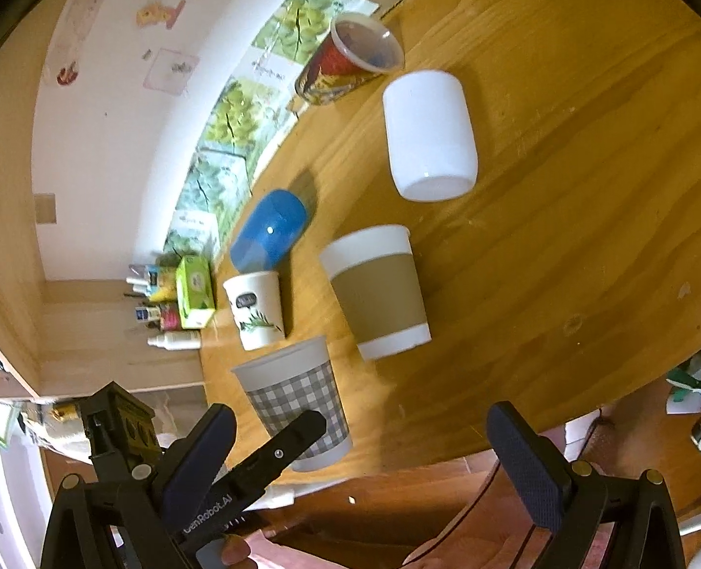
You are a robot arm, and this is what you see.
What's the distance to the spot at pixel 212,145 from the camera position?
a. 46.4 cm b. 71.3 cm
a
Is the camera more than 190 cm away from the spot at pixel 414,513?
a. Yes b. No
b
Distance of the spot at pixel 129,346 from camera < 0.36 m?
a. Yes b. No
b
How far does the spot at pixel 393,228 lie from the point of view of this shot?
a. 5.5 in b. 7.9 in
b
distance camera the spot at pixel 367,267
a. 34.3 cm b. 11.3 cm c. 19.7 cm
c
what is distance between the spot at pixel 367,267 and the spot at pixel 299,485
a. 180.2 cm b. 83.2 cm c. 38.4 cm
b
